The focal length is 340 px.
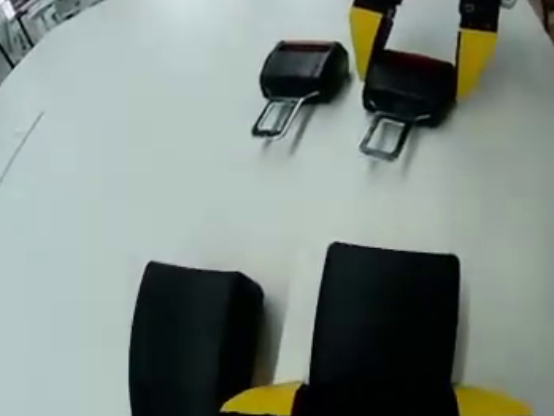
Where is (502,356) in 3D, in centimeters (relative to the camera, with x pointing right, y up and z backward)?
(9.1, -6.4, -10.9)

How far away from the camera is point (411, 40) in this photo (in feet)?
0.76

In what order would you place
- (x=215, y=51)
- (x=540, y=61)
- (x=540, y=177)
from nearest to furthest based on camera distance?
1. (x=540, y=177)
2. (x=540, y=61)
3. (x=215, y=51)

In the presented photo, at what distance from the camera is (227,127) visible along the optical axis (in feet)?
0.71

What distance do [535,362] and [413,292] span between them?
0.241ft

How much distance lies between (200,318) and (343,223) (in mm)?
81

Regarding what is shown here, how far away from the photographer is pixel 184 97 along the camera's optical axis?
25.0 centimetres

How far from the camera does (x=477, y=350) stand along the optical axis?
0.11 m

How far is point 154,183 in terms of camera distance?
208 millimetres

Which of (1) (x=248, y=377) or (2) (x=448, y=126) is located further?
(2) (x=448, y=126)

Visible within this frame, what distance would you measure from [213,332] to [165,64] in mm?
264

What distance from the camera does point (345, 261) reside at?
0.377ft

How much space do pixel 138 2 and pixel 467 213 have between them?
59.7 centimetres

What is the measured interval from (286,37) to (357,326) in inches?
9.80

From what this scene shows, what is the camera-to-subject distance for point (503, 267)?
128 millimetres

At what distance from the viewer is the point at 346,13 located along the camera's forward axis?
0.28 metres

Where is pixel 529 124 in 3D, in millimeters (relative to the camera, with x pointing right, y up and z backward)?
(156, 57, -166)

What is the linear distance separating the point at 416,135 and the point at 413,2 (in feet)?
0.64

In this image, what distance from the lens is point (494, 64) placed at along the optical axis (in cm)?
20.1

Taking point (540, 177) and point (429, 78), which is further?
point (429, 78)

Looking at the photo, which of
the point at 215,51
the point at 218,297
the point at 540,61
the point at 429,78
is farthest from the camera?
the point at 215,51

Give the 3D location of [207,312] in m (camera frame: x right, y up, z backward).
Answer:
(-0.028, -0.038, -0.122)

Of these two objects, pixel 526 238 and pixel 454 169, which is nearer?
pixel 526 238
